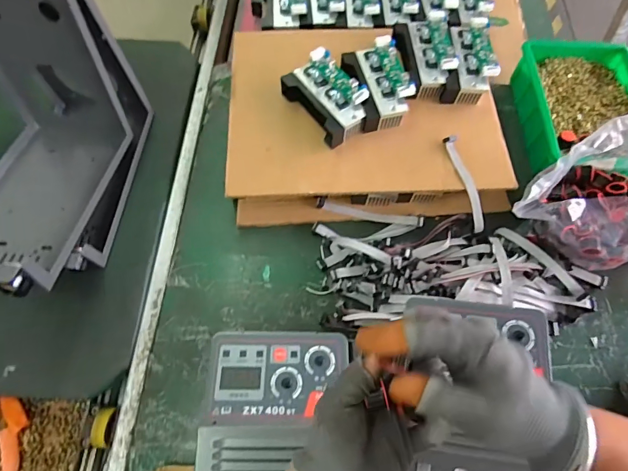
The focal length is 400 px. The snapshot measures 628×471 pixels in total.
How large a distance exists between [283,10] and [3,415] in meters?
0.723

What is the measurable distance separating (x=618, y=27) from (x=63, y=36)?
1.143 meters

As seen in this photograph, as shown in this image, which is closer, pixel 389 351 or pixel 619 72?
pixel 389 351

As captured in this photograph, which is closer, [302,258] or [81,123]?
[302,258]

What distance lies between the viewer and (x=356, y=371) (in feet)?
0.986

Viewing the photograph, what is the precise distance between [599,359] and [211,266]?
1.732ft

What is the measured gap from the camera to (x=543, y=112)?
22.87 inches

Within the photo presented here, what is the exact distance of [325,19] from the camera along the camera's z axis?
66.3 centimetres

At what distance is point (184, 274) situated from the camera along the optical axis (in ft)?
1.799

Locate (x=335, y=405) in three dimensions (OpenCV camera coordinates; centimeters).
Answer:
(1.6, 12.5, 29.1)

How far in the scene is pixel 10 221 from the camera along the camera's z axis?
0.519 m

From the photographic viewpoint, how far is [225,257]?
0.558m

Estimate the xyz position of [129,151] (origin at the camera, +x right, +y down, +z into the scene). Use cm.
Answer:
(-28.1, -12.8, 61.0)

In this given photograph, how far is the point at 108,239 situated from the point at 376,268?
1.213 ft

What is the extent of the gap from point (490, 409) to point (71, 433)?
1.786 feet

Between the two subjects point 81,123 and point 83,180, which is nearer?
point 83,180

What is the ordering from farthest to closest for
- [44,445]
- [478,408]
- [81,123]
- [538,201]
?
[81,123], [44,445], [538,201], [478,408]

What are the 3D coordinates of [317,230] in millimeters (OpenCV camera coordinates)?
(5, -7, 563)

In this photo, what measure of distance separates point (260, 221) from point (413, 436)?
0.356 metres

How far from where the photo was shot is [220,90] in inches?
26.86

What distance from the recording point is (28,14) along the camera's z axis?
0.488 metres

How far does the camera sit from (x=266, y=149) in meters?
0.563

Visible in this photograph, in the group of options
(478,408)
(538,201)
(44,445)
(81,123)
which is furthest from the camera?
(81,123)
